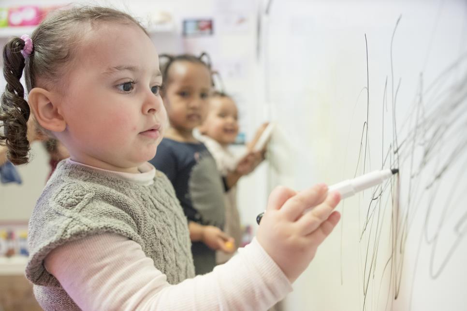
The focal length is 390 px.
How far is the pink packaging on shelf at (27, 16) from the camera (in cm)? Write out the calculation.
Endpoints: (7, 16), (43, 15)
Real size ≈ 16.7 cm
Size in pixels = √((43 - 7)² + (16 - 15)²) = 36 px
Distance from the camera = focal length × real size / size in pixels = 390 × 16.7 / 36 = 180.9 cm
